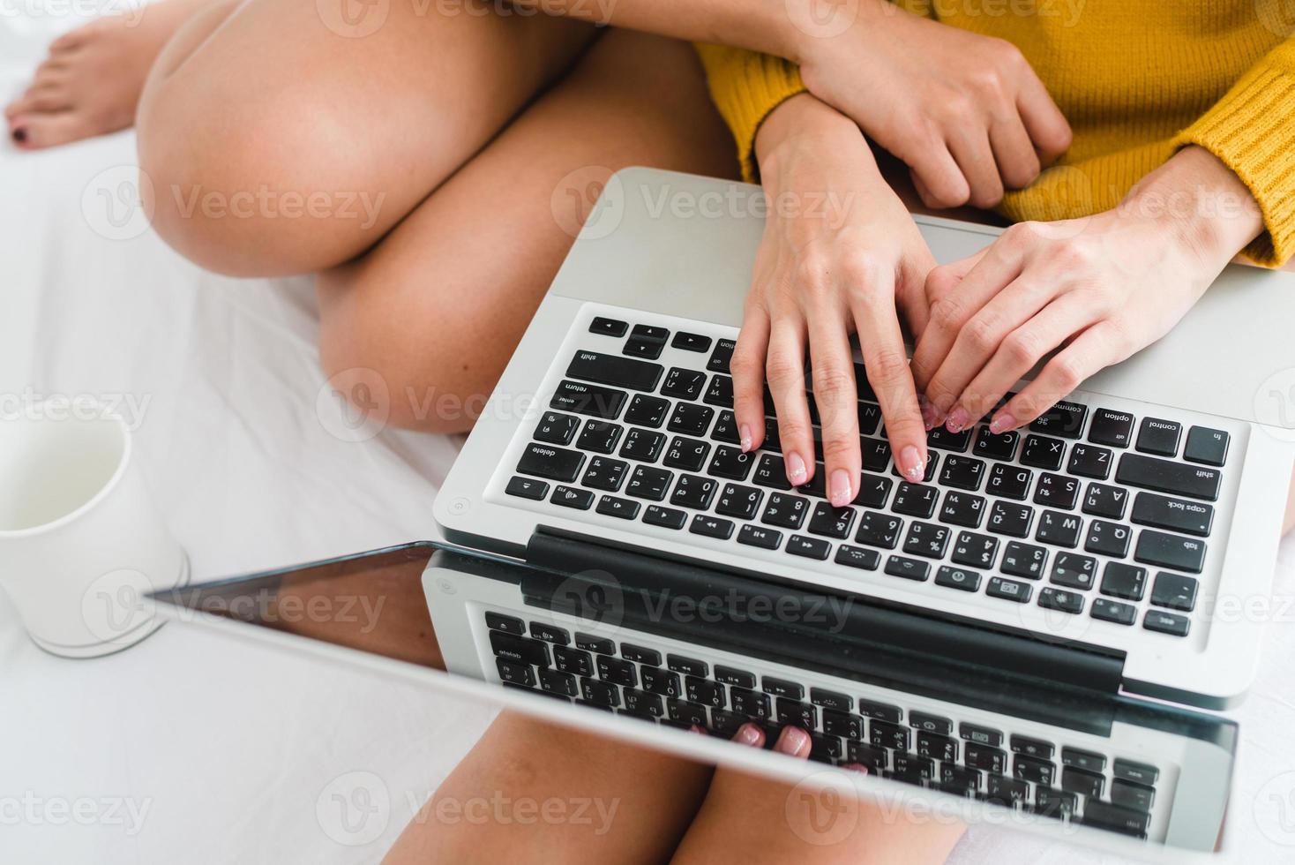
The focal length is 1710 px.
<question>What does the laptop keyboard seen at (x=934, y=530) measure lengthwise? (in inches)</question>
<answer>10.3 in.</answer>
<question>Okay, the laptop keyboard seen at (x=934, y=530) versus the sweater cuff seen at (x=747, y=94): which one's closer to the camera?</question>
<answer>The laptop keyboard.</answer>
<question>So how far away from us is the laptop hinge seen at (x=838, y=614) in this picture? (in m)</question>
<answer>0.618 m.</answer>
